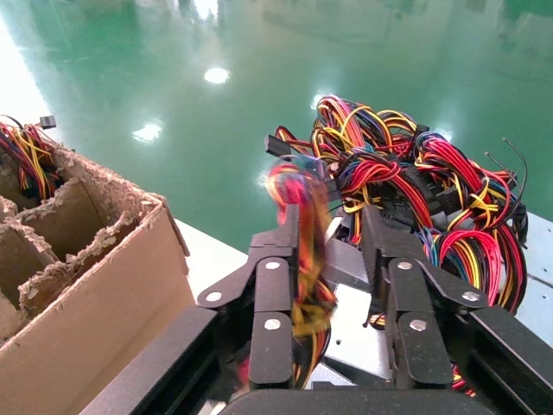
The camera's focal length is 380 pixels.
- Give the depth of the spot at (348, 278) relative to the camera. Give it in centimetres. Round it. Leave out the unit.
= 33
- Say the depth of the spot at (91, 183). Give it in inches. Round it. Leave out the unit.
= 20
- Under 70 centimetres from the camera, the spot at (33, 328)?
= Yes.
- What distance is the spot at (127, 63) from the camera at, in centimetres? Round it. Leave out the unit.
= 266
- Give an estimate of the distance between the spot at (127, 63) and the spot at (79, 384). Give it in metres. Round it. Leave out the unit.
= 2.65
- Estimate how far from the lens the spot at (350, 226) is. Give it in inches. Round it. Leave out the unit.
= 14
